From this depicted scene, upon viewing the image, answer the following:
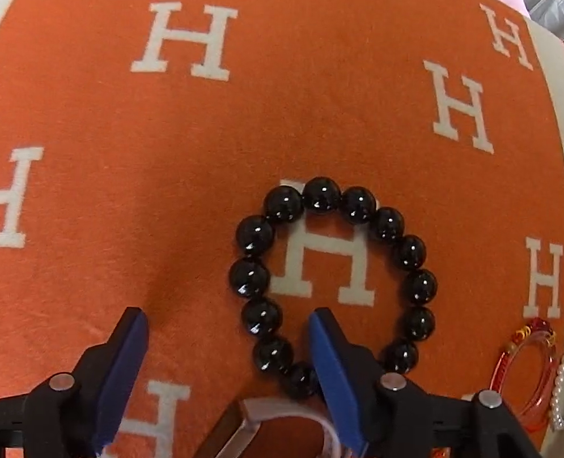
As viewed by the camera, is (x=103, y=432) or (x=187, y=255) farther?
(x=187, y=255)

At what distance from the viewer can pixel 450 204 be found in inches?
6.02

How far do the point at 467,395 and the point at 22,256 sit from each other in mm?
209

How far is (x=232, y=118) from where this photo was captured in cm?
13.2

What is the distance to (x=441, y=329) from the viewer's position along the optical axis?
0.143 metres

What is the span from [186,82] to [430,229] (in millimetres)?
123

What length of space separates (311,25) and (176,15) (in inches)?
2.55

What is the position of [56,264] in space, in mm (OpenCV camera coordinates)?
(-82, 14, 108)

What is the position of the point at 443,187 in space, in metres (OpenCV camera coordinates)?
(0.078, -0.019, 0.153)

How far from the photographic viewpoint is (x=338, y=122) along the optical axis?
0.471ft

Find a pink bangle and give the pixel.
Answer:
[516,372]

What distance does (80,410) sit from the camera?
2.47 inches

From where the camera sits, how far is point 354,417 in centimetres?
7.3

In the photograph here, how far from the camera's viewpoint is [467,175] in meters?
0.159

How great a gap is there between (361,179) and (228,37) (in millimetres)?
86

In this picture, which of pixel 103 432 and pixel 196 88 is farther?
pixel 196 88

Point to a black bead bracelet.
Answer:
(351, 202)

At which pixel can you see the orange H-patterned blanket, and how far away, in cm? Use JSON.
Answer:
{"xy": [136, 179], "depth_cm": 12.0}

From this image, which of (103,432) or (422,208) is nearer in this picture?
(103,432)

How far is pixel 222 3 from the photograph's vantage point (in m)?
0.140
